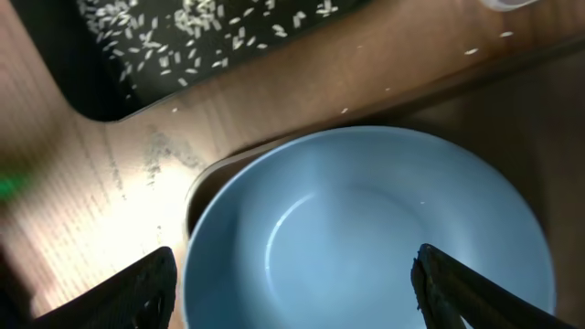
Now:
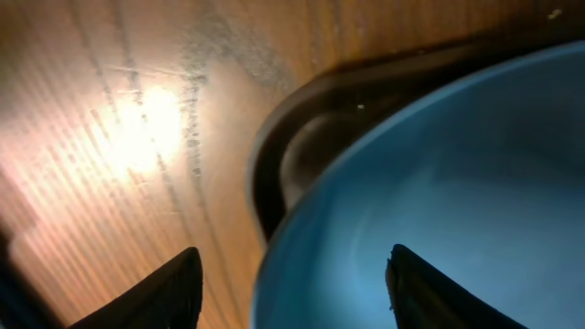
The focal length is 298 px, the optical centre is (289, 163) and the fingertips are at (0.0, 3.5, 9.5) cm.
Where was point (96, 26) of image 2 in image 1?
[93, 146]
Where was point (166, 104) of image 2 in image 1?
[136, 187]
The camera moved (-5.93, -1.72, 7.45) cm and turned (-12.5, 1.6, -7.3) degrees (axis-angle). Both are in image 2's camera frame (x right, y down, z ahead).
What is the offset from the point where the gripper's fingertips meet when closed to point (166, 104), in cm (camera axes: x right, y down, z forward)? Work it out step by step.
Match in image 1: (136, 187)
Lens distortion: small
With the camera's turn undone = (136, 187) rotated by (12.5, -1.6, 7.3) degrees = (125, 101)
Shift in x = 125 - 166 = -41 px
Pixels from centre = 125 - 289 = -164 px
Depth = (focal length * move right - pixels from centre * move ahead) / shift = (298 * (-5.93) - (-164) * 7.45) / (-41) = (-1767.14 - (-1221.8)) / (-41) = -545.34 / (-41) = 13.3 cm
Right of the camera = (x - centre x) * depth / focal length = (166 - 289) * 13.3 / 298 = -5.5 cm
Down from the camera = (y - centre y) * depth / focal length = (104 - 163) * 13.3 / 298 = -2.6 cm
Offset = (right, down, depth) - fingertips = (-5.5, -2.6, 13.3) - (0.0, 3.5, 9.5) = (-5.5, -6.1, 3.8) cm
Would closing now pinch that exact spot? no
